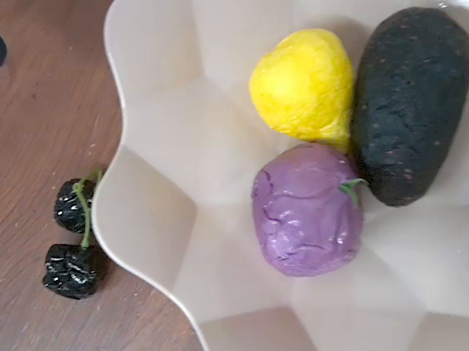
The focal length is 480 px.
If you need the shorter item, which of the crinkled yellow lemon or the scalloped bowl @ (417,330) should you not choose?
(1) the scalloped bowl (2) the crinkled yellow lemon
1
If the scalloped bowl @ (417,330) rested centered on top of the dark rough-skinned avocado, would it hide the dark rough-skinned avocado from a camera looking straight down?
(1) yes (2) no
1
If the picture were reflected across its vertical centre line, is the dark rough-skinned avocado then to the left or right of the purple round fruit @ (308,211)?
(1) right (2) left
2
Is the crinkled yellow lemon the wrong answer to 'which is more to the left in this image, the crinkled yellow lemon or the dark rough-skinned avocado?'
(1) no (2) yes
1
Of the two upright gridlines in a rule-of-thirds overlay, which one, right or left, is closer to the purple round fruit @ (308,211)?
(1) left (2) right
2
